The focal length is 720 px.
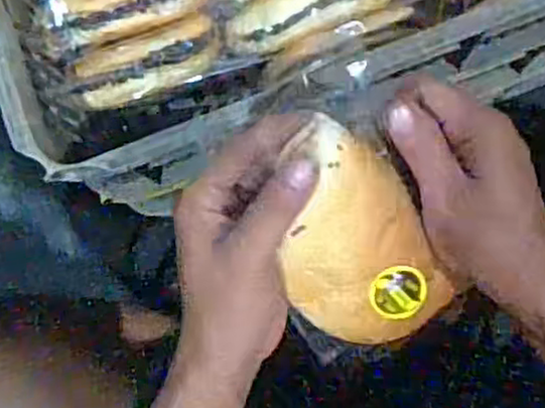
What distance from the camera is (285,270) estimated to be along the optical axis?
37.7 centimetres

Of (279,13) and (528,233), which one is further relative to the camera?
(279,13)

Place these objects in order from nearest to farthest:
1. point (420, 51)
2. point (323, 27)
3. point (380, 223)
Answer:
point (380, 223)
point (420, 51)
point (323, 27)

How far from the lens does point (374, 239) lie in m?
0.370

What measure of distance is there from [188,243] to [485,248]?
0.497 feet

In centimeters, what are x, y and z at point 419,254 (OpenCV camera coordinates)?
(7.7, 2.7, 38.9)

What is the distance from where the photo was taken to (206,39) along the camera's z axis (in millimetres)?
628

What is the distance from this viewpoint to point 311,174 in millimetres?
345

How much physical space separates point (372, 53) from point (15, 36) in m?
0.278

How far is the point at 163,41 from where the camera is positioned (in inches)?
23.90

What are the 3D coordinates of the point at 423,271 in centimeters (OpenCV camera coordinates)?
(8.0, 3.6, 39.4)

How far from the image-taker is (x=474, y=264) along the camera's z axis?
0.382 meters

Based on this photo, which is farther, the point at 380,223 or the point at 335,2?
the point at 335,2

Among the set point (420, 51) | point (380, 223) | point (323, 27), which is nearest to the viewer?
point (380, 223)

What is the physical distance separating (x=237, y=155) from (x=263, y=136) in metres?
0.017

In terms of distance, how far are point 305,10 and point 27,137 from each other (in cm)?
24.3

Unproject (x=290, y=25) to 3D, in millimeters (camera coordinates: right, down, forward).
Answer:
(14, -144, 590)

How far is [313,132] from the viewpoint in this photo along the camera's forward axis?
1.145ft

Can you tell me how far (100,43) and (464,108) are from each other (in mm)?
346

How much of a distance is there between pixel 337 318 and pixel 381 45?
0.225 m

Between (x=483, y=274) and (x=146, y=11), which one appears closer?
(x=483, y=274)

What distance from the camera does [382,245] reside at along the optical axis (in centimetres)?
37.4

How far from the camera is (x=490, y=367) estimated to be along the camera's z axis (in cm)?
41.3
